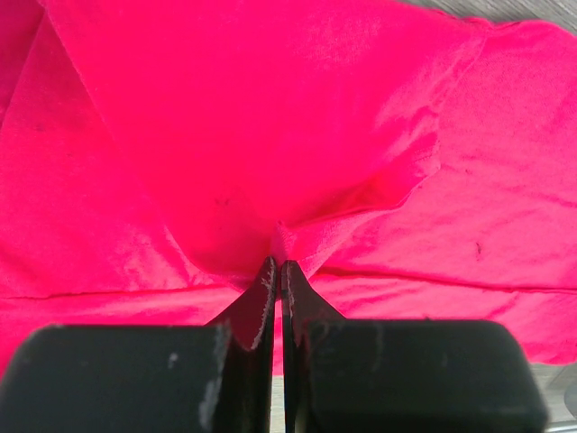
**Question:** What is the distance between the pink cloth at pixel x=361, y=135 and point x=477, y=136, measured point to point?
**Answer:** 9.9 cm.

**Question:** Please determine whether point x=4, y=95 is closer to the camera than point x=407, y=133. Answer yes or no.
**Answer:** Yes.

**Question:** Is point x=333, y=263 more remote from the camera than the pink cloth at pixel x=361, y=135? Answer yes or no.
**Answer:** Yes.

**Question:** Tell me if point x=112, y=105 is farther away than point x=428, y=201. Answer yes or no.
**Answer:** No.

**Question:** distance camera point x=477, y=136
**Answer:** 25.7 cm.

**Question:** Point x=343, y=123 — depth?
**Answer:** 21.5 cm.

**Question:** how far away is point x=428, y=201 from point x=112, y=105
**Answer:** 22.3 cm.

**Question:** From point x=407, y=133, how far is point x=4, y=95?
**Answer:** 21.7 cm.

